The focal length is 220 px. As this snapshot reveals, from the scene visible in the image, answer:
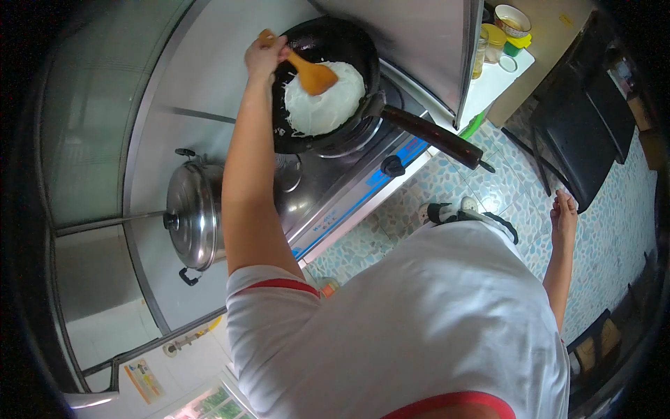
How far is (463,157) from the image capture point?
24.7cm

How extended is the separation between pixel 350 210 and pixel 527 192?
1118 mm

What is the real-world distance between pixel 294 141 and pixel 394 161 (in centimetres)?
22.9

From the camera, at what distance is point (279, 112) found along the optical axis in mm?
471

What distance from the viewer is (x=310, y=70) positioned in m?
0.368

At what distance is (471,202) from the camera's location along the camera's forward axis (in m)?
1.060

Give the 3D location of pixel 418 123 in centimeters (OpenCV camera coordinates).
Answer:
(11.3, -13.6, 27.4)

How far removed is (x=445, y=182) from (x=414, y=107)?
34.02 inches

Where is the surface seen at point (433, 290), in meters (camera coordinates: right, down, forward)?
(0.097, 0.074, 0.200)

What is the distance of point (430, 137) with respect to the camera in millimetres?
266

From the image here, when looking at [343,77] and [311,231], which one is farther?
[311,231]

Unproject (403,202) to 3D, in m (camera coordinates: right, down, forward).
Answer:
(0.397, -0.097, 1.298)

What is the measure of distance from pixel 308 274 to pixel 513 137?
169.5 cm

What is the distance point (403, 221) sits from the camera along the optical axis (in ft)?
4.225

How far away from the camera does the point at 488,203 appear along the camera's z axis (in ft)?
3.379

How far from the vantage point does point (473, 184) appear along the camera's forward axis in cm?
105.9

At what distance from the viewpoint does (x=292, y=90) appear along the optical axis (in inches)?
18.10

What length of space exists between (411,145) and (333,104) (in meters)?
0.193

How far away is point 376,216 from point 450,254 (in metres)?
1.135
